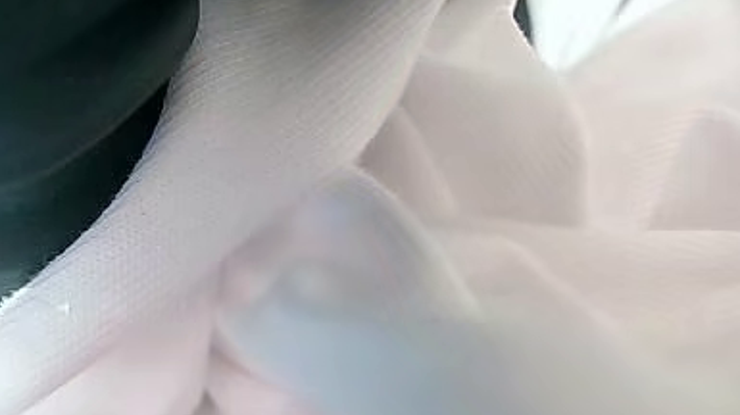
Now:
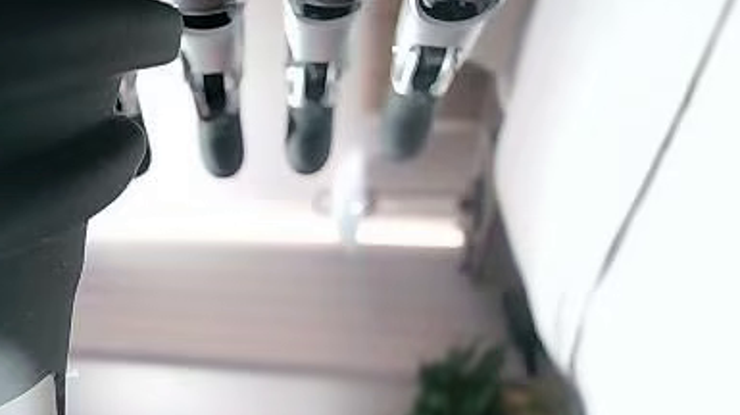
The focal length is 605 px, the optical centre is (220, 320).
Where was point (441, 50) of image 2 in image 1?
moved
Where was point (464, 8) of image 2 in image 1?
moved
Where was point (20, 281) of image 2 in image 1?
on the gripper
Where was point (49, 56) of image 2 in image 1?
on the gripper
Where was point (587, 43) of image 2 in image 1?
out of view
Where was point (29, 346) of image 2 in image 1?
on the gripper
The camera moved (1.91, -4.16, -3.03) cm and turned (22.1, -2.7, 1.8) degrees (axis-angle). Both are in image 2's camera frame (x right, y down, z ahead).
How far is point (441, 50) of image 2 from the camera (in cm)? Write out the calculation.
Match in image 1: it moved, so can't triangulate
Estimated depth ~ 14.0 cm
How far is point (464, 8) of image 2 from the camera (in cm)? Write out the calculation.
Match in image 1: it moved, so can't triangulate
Estimated depth ~ 12.2 cm
